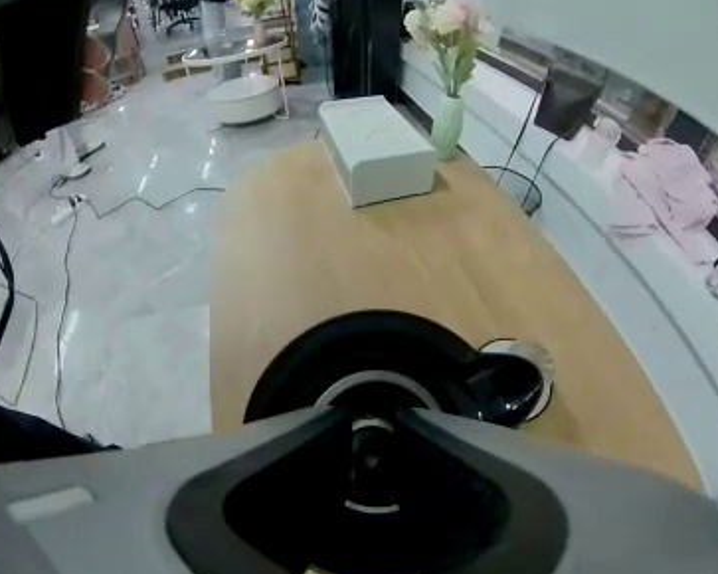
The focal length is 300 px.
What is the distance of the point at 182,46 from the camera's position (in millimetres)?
2647

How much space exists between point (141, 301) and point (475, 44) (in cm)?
115.7

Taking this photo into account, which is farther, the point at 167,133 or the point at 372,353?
the point at 167,133

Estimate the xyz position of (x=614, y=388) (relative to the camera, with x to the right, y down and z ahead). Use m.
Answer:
(0.290, 0.124, 0.271)

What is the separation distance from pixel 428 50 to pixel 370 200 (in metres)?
0.30

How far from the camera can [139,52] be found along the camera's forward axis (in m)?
2.36

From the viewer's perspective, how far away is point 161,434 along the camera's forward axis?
0.68 meters

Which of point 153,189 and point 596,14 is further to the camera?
point 153,189

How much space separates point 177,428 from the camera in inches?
27.06

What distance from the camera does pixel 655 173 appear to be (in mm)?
510

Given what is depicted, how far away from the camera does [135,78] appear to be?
8.063 ft

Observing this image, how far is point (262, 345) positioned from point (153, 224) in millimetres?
1147

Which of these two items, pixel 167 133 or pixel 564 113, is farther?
pixel 167 133

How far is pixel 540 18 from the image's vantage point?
0.72 metres

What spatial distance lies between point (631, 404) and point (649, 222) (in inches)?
20.33

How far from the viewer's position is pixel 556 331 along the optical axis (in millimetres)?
319

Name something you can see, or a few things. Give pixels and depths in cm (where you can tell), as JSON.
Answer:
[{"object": "teapot", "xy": [291, 367]}, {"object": "white saucer", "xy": [542, 400]}, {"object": "round lid knob", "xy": [368, 462]}, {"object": "white box", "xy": [376, 149], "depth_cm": 42.0}]

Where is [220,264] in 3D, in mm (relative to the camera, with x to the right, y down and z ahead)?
(-197, -30, 407)
